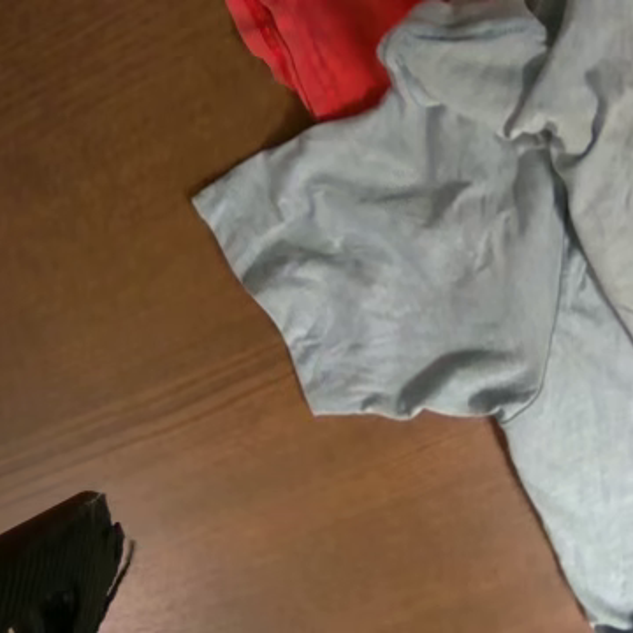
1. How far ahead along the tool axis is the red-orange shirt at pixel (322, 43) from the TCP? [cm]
About 22.6 cm
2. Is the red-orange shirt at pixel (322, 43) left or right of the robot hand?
Left
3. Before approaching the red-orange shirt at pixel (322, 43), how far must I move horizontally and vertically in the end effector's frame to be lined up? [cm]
2.8 cm left, 7.6 cm up
